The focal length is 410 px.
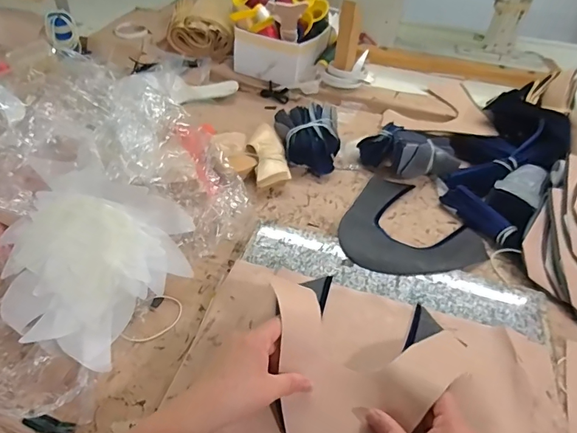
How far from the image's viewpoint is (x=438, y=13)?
6.770 ft

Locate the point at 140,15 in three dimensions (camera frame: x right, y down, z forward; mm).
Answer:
(-384, -522, 1059)

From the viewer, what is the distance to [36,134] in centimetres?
57.1

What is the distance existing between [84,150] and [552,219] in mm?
676

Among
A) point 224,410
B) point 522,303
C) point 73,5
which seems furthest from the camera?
point 73,5

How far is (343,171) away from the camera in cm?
72.6

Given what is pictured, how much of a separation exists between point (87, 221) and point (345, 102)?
56.8cm

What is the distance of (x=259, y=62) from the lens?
34.47 inches

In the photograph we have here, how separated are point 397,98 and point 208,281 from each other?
57.7 centimetres

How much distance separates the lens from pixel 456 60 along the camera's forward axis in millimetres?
983

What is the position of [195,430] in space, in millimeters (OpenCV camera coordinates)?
(-78, 180, 341)

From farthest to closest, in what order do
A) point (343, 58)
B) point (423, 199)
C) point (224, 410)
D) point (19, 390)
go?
point (343, 58)
point (423, 199)
point (19, 390)
point (224, 410)

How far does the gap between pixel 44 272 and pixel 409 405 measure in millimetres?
425

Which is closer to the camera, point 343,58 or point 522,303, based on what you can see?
point 522,303

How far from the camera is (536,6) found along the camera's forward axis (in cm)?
196.6

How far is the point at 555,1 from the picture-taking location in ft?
6.304

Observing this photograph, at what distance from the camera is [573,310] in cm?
53.8

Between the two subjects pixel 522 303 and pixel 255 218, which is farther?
pixel 255 218

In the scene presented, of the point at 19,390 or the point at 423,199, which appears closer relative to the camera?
the point at 19,390

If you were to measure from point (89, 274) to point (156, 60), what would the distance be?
0.614 meters

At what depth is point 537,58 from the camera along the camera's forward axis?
1.036 metres

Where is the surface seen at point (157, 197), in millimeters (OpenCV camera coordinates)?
(-176, -25, 544)

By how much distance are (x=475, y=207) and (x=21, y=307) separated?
633 mm
